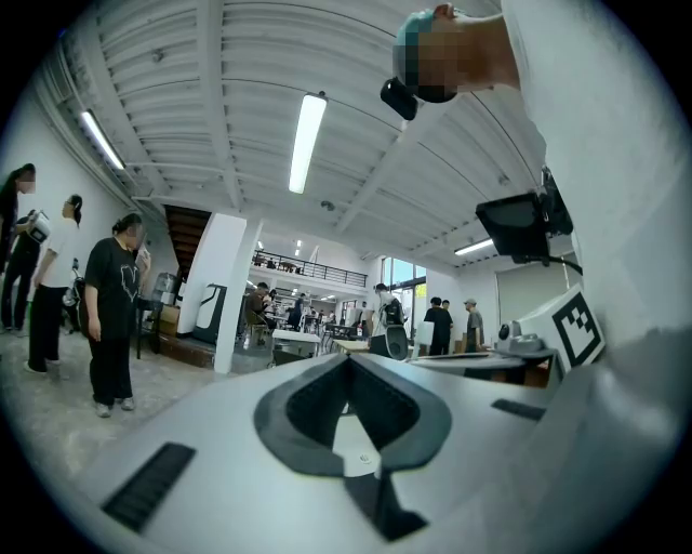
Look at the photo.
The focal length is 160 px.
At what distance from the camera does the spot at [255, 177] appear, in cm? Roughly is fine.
194

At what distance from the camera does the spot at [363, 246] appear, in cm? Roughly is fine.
296

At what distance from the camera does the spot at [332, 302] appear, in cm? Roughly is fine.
362

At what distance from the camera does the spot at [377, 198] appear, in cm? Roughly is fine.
203

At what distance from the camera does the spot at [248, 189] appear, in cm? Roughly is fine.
218

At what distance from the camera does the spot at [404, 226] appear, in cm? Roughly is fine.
244

